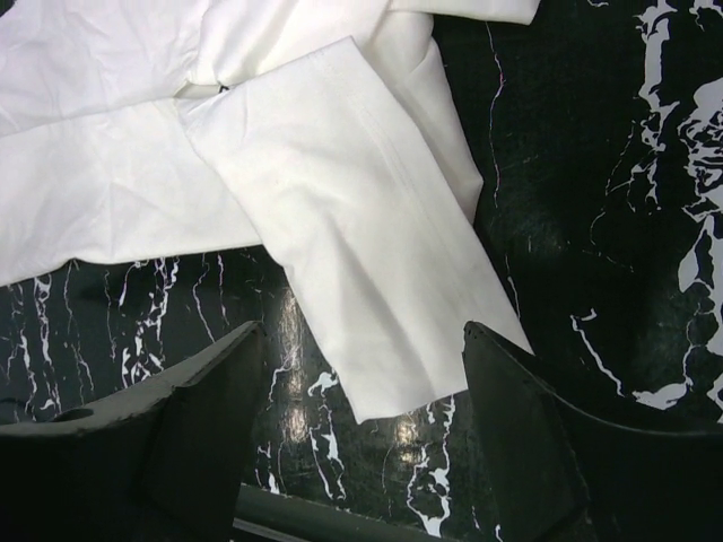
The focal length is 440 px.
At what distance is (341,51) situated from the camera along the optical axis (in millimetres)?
196

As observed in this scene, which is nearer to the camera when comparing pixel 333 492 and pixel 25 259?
pixel 333 492

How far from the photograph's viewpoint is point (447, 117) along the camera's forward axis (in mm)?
198

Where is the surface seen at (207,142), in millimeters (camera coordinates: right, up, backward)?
(-84, 71, -234)

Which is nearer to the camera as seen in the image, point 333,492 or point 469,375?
point 469,375

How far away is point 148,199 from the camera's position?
0.296 meters

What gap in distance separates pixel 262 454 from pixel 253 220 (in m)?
0.151

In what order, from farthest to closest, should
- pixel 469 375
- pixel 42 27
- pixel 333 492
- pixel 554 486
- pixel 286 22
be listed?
pixel 42 27
pixel 333 492
pixel 286 22
pixel 469 375
pixel 554 486

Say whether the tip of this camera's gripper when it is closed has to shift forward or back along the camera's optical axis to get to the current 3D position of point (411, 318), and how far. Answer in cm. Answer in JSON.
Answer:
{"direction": "forward", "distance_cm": 5.7}

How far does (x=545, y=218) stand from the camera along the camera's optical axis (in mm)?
195

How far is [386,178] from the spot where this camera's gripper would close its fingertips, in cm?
7.9

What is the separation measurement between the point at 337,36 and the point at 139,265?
0.214m

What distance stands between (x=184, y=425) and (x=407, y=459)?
0.176m

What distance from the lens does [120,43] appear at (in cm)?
30.0

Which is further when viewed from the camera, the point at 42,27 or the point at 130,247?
the point at 42,27

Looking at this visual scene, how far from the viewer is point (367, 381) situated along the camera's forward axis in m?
0.212

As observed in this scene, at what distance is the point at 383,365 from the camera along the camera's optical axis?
0.688 ft

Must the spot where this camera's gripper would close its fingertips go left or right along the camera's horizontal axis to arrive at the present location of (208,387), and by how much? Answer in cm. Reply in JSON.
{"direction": "left", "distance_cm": 3.3}

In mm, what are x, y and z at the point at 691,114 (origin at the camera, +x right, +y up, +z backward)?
(126, 62, -168)

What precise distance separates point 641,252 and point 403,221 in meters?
0.099

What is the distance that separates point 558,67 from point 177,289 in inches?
10.20

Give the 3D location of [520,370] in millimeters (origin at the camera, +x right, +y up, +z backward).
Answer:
(35, -21, -99)

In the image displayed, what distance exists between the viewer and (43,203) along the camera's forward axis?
0.348 m

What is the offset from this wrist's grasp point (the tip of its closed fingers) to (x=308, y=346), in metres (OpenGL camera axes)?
(-0.031, -0.022, -0.109)

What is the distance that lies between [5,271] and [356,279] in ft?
1.122

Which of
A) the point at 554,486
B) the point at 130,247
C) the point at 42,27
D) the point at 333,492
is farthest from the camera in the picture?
the point at 42,27

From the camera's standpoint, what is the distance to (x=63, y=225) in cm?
33.8
